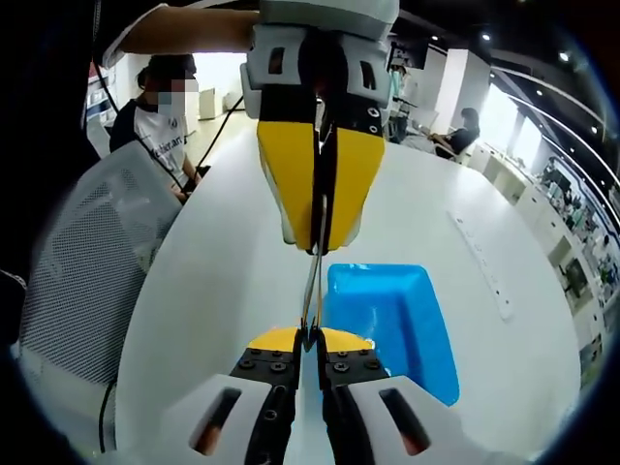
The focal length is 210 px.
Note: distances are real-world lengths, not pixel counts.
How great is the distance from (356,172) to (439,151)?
2249 millimetres

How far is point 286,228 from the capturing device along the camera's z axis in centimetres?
7.2

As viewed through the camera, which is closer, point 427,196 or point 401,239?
point 401,239

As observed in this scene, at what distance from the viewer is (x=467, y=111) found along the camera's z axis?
1.43 m

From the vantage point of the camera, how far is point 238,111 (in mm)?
3746

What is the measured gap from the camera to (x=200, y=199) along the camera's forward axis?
0.34 meters

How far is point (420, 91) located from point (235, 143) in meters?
4.00

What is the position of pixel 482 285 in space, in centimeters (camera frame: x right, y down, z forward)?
(31.5, 8.9, 27.2)

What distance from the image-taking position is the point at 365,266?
211mm

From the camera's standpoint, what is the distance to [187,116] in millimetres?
2421

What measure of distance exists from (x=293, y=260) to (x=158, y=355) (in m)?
0.21

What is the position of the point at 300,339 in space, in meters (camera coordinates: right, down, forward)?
(-0.006, 0.054, 0.099)

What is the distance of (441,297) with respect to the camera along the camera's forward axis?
251 millimetres

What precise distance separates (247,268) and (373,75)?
0.24m

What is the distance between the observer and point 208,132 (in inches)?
107.83

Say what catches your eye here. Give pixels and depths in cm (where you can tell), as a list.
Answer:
- mesh chair [88, 263]
- seated person [160, 116]: 53.1 cm

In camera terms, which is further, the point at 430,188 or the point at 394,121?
the point at 394,121

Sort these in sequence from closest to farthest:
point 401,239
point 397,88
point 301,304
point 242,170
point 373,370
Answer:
point 373,370 < point 301,304 < point 401,239 < point 242,170 < point 397,88
